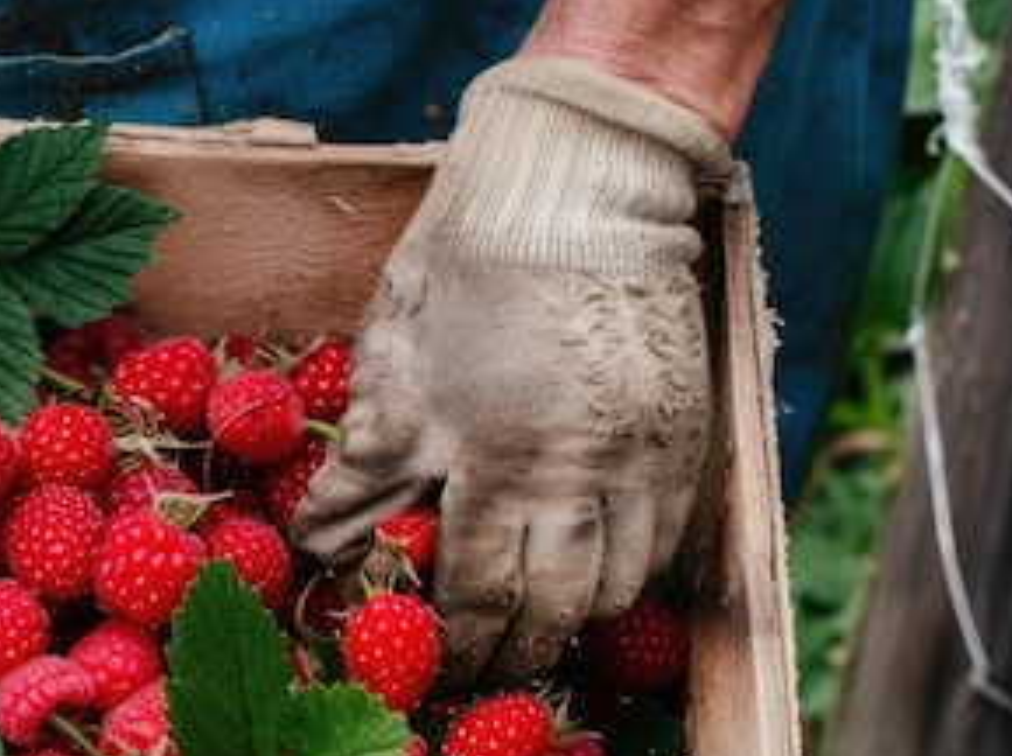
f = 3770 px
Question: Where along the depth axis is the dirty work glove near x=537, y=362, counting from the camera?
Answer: 1.029 m

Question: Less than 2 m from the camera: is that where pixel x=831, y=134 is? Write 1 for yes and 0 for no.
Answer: 1

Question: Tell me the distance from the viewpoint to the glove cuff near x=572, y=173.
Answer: 1.054 m

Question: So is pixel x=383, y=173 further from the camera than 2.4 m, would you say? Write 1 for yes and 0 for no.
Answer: 0

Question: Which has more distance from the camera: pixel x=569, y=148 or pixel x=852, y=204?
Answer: pixel x=852, y=204

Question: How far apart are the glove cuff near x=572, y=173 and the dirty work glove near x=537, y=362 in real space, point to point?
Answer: 0.062 m

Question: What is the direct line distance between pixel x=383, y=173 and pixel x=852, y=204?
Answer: 0.256 m

